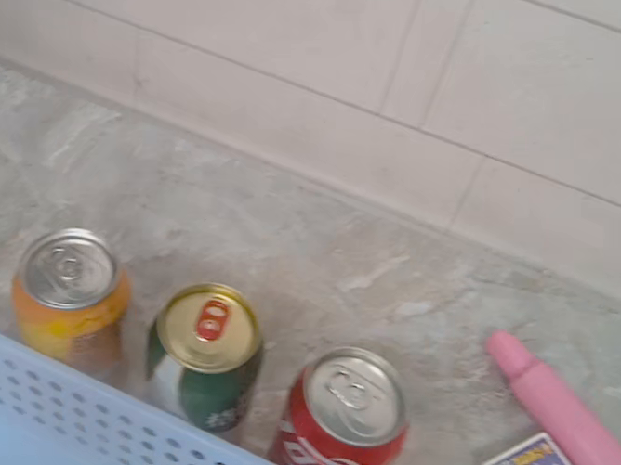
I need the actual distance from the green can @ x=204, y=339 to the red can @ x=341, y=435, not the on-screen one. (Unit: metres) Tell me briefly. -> They're about 0.084 m apart.
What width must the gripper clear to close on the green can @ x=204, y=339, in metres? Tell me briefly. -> About 0.060 m across.
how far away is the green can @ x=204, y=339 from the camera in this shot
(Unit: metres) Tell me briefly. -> The depth is 0.331 m.
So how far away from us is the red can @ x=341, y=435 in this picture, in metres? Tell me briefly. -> Roughly 0.308 m from the viewpoint.
